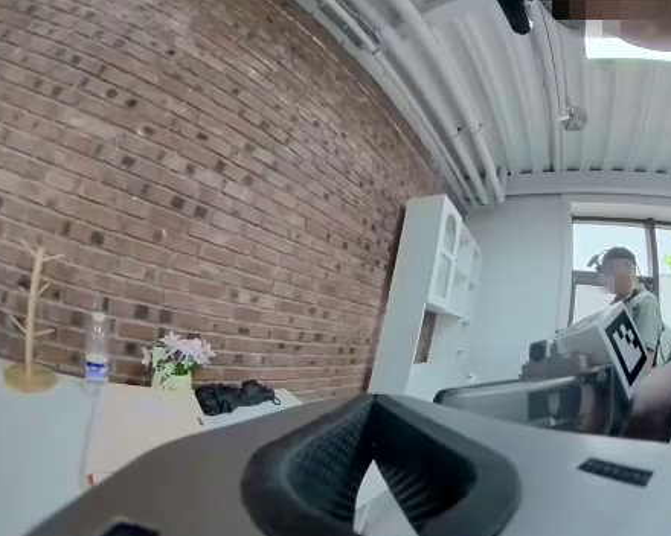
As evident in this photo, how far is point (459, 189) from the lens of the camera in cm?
208.1

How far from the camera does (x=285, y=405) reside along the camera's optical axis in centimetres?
74.7

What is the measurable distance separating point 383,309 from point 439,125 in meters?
1.419

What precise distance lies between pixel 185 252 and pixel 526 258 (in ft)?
8.133

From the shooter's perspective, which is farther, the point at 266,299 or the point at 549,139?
the point at 549,139

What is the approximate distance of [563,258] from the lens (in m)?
1.509

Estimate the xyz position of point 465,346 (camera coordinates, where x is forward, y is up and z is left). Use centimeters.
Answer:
(171.3, -67.7, -111.2)

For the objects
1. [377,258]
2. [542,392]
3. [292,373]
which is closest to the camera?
[542,392]

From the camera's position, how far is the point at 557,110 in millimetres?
1106

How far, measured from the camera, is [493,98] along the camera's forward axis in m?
1.323

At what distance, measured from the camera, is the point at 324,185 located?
1.064 metres

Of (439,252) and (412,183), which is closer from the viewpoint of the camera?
(439,252)

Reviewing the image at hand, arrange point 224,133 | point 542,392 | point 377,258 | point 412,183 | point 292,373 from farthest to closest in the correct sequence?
point 412,183
point 377,258
point 292,373
point 224,133
point 542,392

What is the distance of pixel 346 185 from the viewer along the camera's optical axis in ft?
3.801

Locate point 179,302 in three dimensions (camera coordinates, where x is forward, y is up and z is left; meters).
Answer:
(0.693, -0.104, 0.512)

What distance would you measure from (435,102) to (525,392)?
171.2 cm

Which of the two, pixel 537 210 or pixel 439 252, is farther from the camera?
pixel 537 210

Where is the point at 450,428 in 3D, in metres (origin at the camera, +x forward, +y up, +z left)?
(0.065, -0.059, -0.040)

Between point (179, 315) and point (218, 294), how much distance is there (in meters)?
0.150

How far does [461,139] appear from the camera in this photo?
4.794 feet

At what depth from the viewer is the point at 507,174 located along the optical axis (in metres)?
1.977

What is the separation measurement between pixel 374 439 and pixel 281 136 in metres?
1.057

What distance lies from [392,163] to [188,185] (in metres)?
1.183
